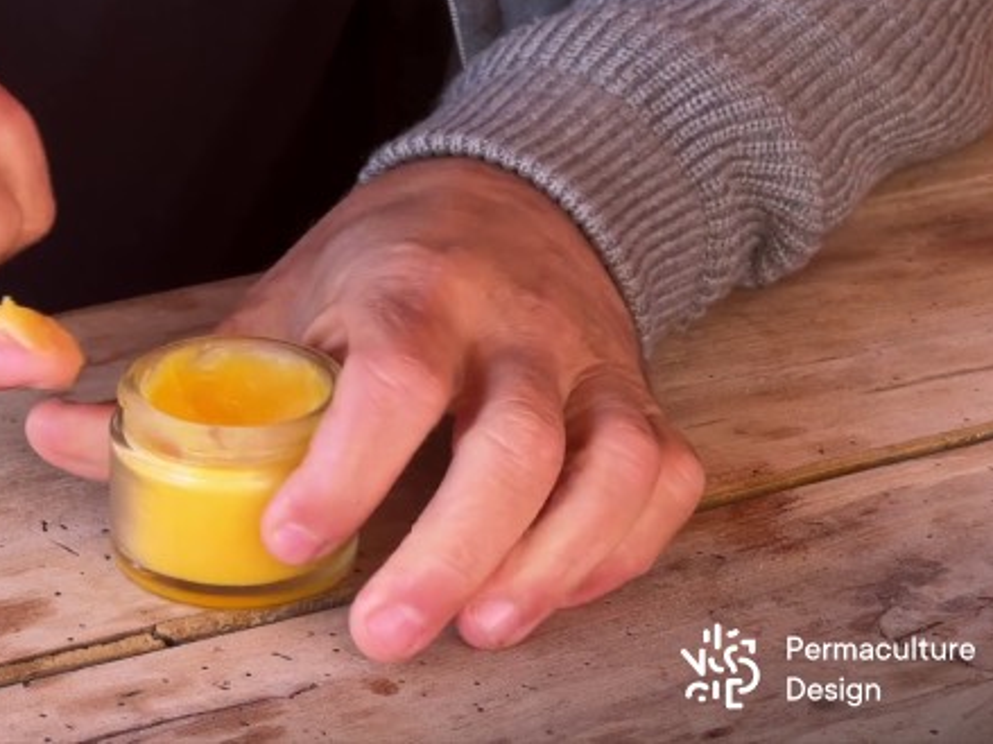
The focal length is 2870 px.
[request] How wide do my fingers need to spread to hold the small glass jar @ (216, 469)?
[reply] Close to 5.6 centimeters.
[request] i need the depth for the small glass jar @ (216, 469)
[reply] The small glass jar @ (216, 469) sits about 62.1 centimeters away.
